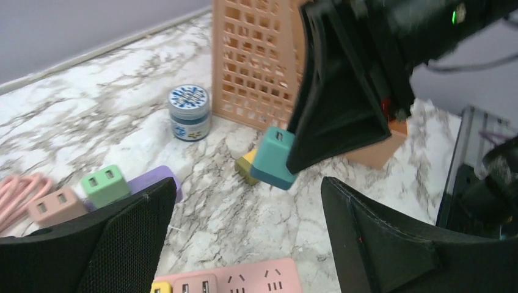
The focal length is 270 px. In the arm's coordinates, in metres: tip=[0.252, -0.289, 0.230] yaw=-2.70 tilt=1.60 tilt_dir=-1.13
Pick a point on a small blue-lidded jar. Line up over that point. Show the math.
Small blue-lidded jar: at (189, 100)
Going straight down, the gripper lands at: (230, 280)
Gap right in the picture ≈ -0.080 m
Gap up in the picture ≈ 0.242 m
Picture right, in the arm's axes = (cos(yaw), sin(yaw)) = (cos(-2.70), sin(-2.70)) = (-0.904, -0.427)
Picture up, in the arm's axes = (-sin(yaw), cos(yaw)) = (0.427, -0.904)
Move = gap right × picture right + gap up × picture up = -0.080 × (-0.904, -0.427) + 0.242 × (0.427, -0.904) = (0.176, -0.185) m
New position = tip + move = (0.252, -0.289) + (0.176, -0.185) = (0.428, -0.474) m
Distance to move = √(0.176² + (-0.185)²) = 0.255 m
Lined up already (within 0.02 m)? 0.255 ≥ 0.02, so no
